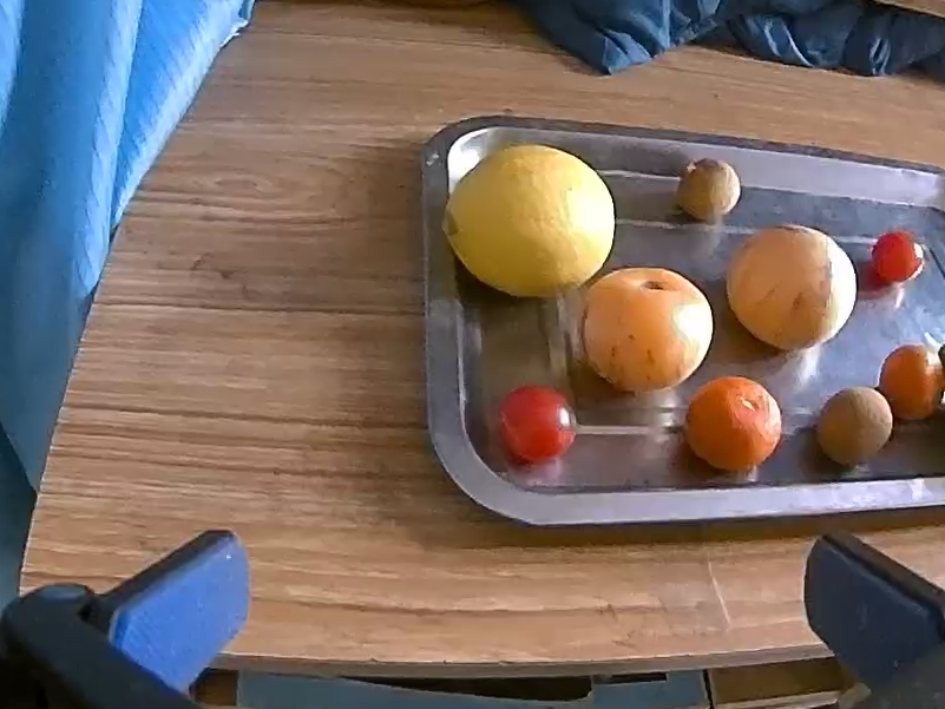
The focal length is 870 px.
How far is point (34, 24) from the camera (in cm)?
27.5
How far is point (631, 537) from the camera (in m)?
0.277
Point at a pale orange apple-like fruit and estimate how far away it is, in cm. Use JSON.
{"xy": [647, 327], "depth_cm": 29.1}
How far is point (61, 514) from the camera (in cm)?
24.3
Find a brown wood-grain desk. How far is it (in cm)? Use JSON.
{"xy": [261, 325], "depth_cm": 31.0}
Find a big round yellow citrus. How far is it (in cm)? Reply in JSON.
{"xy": [529, 218], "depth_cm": 30.4}
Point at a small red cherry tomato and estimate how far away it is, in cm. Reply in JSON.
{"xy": [535, 425], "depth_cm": 27.9}
